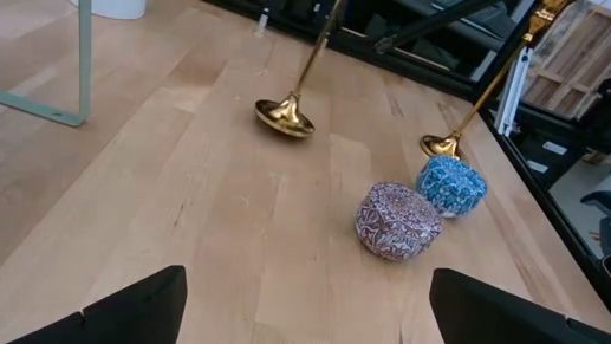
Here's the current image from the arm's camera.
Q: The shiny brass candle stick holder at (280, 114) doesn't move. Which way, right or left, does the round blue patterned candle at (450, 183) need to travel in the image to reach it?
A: Left
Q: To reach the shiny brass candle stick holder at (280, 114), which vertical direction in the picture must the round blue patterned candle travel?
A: Up
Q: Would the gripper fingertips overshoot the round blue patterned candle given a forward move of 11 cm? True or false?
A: False
